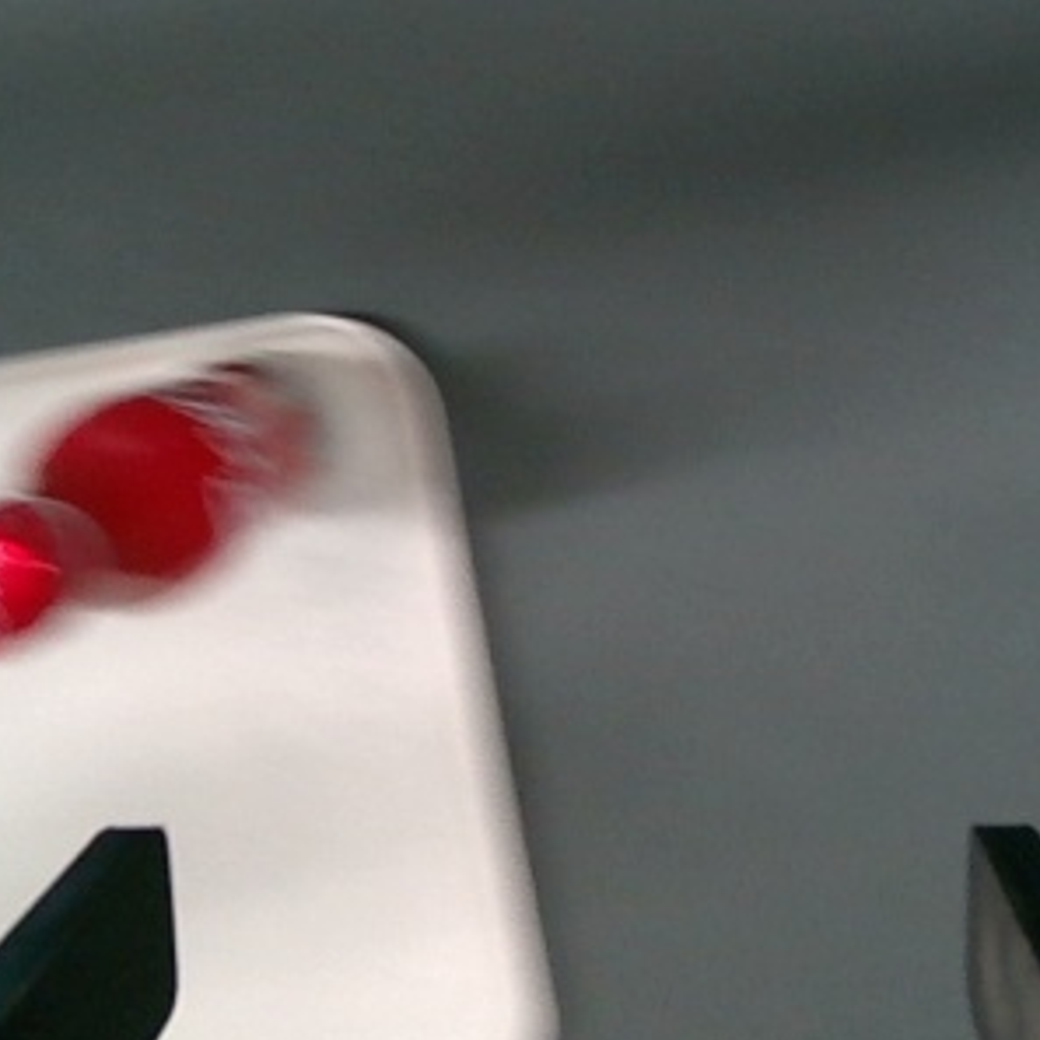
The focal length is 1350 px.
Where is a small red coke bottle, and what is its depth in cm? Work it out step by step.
Pixel: (152, 477)
Edges: (64, 431), (144, 591)
Span in the image = sqrt((144 - 64)^2 + (591 - 431)^2) = 179 px
Real span ≈ 4.1 cm
Distance from the camera = focal length * real span / span in the image = 1350 * 4.1 / 179 = 30.9 cm
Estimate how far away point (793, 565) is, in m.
0.428
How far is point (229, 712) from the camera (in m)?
0.429
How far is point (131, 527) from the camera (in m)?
0.303
